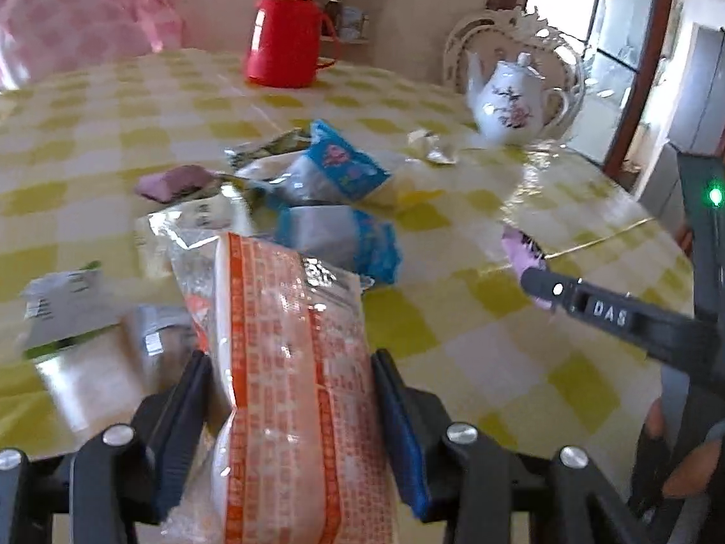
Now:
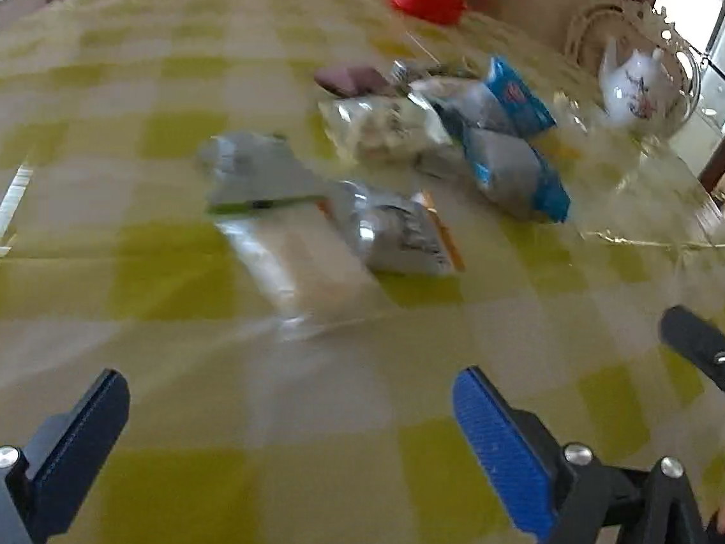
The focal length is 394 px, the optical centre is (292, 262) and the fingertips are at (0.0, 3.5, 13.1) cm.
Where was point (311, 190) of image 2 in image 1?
[107, 321]
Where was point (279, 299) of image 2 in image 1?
[78, 431]
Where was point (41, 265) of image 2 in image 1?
out of view
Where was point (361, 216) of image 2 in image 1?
[147, 340]
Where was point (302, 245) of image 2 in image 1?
[91, 380]
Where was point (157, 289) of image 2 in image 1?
out of view
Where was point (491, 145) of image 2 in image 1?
[306, 223]
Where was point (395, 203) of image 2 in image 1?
[178, 321]
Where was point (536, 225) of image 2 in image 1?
[365, 291]
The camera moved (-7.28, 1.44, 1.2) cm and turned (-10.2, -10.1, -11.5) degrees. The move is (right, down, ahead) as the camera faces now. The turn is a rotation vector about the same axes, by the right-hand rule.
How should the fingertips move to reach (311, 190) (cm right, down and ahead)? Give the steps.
Same point in image 1: (107, 321)
Lens distortion: too large to triangulate
Estimated depth ≈ 19.5 cm
Right of the camera = (x - centre x) × depth / focal length = (311 - 292) × 19.5 / 394 = 0.9 cm
Down from the camera = (y - centre y) × depth / focal length = (190 - 262) × 19.5 / 394 = -3.6 cm
From the fingertips = (right, down, depth) - fingertips = (0.9, -3.6, 19.5) - (0.0, 3.5, 13.1) = (0.9, -7.1, 6.4) cm
Between the fingers? no
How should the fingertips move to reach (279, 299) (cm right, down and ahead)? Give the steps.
Same point in image 1: (78, 431)
Lens distortion: too large to triangulate
Estimated depth ≈ 16.0 cm
Right of the camera = (x - centre x) × depth / focal length = (279 - 292) × 16.0 / 394 = -0.5 cm
Down from the camera = (y - centre y) × depth / focal length = (299 - 262) × 16.0 / 394 = 1.5 cm
From the fingertips = (right, down, depth) - fingertips = (-0.5, 1.5, 16.0) - (0.0, 3.5, 13.1) = (-0.5, -2.0, 2.9) cm
Between the fingers? no
